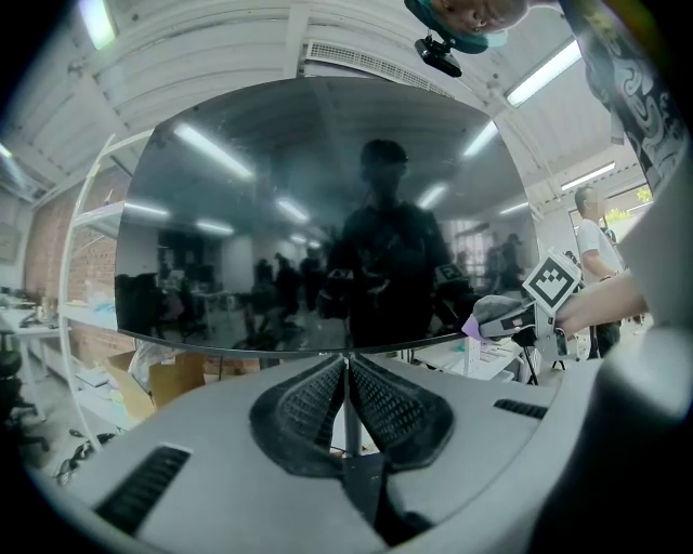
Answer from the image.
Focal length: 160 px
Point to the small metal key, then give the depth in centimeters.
The camera can't see the small metal key from here.
